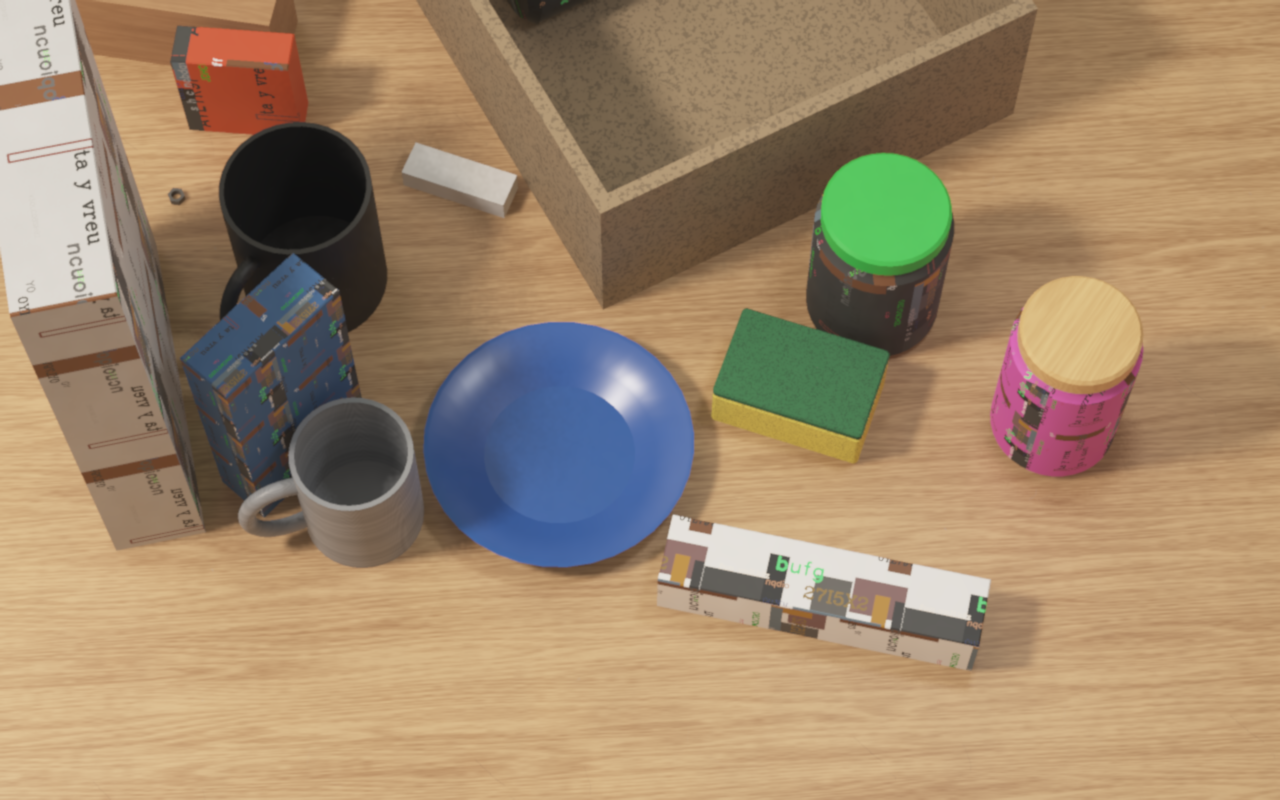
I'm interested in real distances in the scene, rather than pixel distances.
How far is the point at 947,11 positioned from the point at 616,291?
0.29 m

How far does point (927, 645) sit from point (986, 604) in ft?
0.14

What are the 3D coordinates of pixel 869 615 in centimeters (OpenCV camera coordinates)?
(13.1, 12.3, 154.1)

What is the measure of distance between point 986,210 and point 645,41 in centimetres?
25.0

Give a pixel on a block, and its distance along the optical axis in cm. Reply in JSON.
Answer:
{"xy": [460, 180], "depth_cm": 169.5}

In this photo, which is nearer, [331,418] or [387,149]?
[331,418]

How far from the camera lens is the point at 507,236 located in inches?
66.78

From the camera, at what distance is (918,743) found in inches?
61.03

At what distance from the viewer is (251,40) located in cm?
166.4

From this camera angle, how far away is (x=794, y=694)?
5.129 feet

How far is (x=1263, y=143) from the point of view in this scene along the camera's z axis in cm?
172.6

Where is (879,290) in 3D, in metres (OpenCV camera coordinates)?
(0.140, -0.064, 1.574)

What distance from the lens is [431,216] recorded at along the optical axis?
1.70 m

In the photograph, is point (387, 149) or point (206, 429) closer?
point (206, 429)

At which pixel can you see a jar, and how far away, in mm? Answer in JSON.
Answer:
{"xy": [880, 252], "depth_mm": 1556}

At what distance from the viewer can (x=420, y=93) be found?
5.717 feet

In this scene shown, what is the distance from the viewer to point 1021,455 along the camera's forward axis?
160.8 cm

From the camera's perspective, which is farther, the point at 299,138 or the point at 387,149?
the point at 387,149

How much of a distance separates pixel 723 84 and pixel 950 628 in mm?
411
